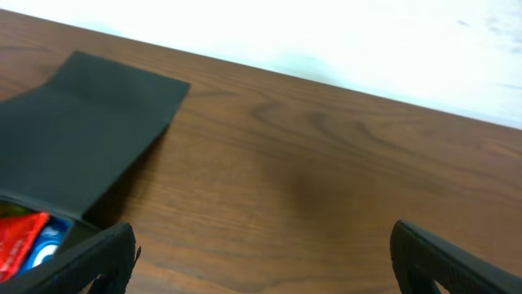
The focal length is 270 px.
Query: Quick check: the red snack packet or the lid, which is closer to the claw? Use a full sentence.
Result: Of the red snack packet and the lid, the manipulator's fingertips sit nearer to the red snack packet.
